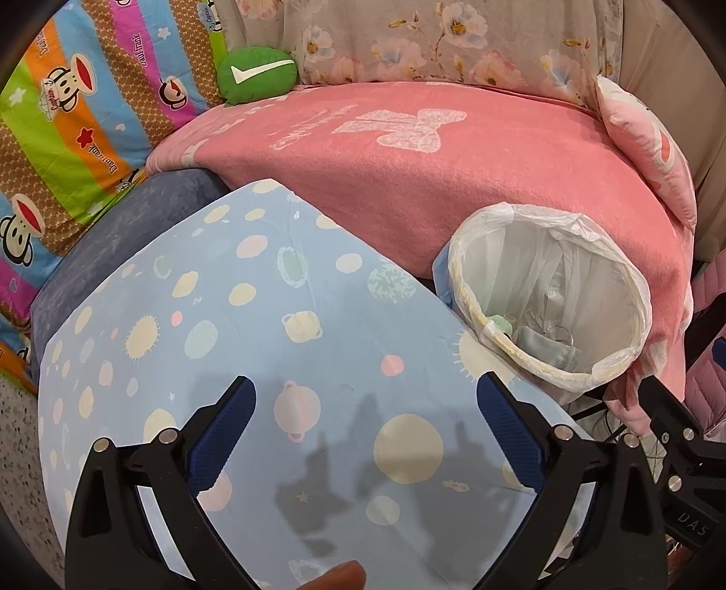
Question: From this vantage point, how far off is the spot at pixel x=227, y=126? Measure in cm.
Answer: The depth of the spot at pixel x=227, y=126 is 68.6 centimetres.

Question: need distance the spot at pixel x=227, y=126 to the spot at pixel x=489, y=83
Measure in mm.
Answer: Straight-line distance, the spot at pixel x=227, y=126 to the spot at pixel x=489, y=83: 883 millimetres.

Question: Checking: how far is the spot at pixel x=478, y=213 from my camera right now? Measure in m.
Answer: The distance between the lens and the spot at pixel x=478, y=213 is 0.308 metres.

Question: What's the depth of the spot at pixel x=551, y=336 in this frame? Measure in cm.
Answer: The depth of the spot at pixel x=551, y=336 is 39.3 centimetres.

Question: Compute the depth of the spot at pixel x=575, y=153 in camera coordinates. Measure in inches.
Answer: The spot at pixel x=575, y=153 is at a depth of 14.7 inches.

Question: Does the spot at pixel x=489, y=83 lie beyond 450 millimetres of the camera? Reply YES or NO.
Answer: YES

